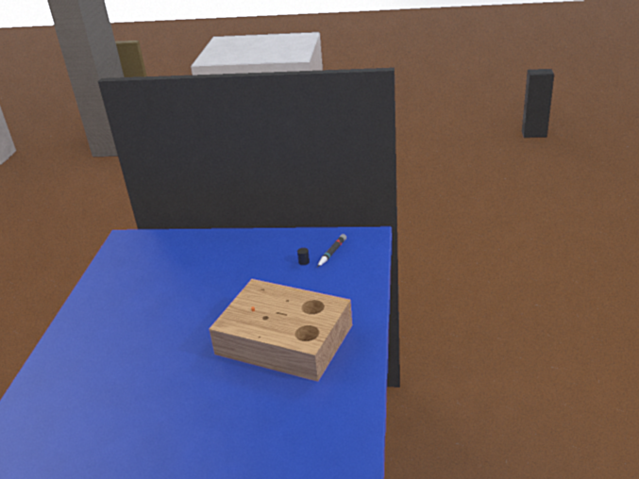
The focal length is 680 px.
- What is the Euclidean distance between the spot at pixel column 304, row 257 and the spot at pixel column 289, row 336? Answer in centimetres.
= 28.2
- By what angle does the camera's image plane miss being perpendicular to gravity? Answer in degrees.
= 57
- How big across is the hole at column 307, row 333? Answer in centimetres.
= 4.0
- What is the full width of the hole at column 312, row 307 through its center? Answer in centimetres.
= 4.0
